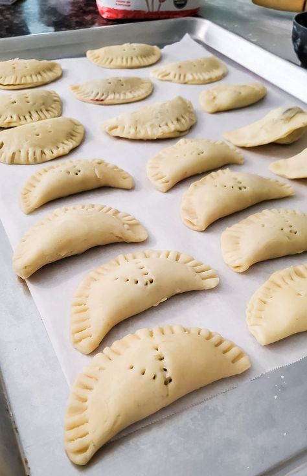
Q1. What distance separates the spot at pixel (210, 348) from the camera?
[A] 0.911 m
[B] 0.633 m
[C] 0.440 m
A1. [C] 0.440 m

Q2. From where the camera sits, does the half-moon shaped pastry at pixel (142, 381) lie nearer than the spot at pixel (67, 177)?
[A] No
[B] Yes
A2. [B] Yes

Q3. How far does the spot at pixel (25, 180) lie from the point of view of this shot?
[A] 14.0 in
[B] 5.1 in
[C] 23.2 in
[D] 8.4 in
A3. [C] 23.2 in

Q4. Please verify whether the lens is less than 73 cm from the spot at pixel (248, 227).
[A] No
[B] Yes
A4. [B] Yes

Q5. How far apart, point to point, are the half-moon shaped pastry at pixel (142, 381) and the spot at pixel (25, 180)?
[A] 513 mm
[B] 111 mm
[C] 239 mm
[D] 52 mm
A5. [C] 239 mm

